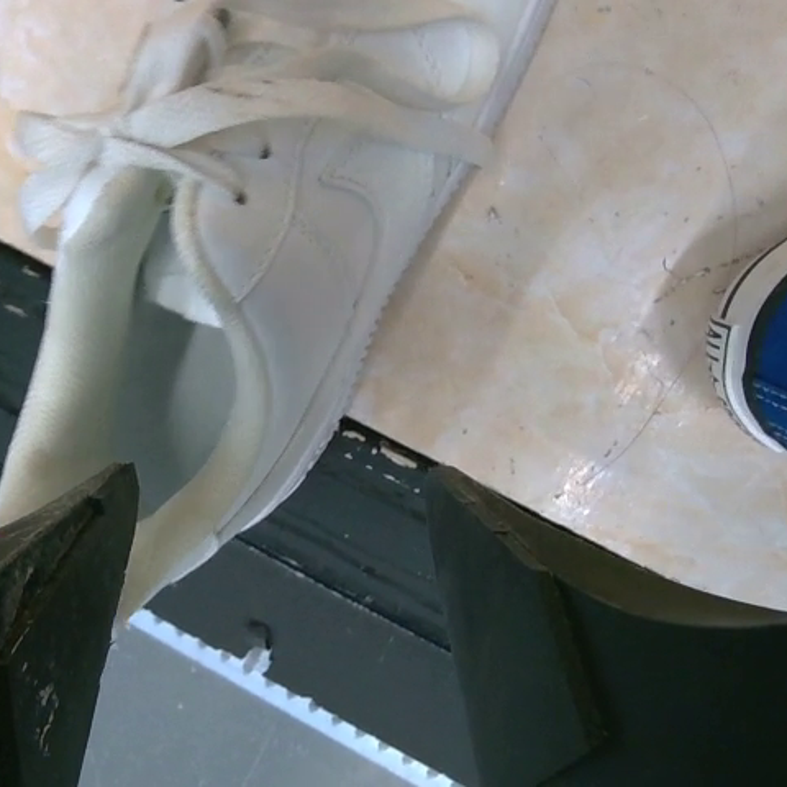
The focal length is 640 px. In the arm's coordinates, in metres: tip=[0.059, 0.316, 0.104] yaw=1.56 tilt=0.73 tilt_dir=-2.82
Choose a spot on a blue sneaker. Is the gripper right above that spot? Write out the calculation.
Blue sneaker: at (768, 323)
Where the gripper would land: (358, 408)
Error right in the image ≈ 0.112 m
Error up in the image ≈ 0.037 m
Image right, in the arm's axes = (cos(yaw), sin(yaw)) = (cos(1.56), sin(1.56)) = (0.011, 1.000)
Image up, in the arm's axes = (-sin(yaw), cos(yaw)) = (-1.000, 0.011)
Move = error right × image right + error up × image up = 0.112 × (0.011, 1.000) + 0.037 × (-1.000, 0.011) = (-0.036, 0.112) m
Goal = tip + move = (0.059, 0.316) + (-0.036, 0.112) = (0.023, 0.428) m
Length of the move = √((-0.036)² + 0.112²) = 0.118 m
Lined up (within 0.02 m)? 0.118 ≥ 0.02, so no
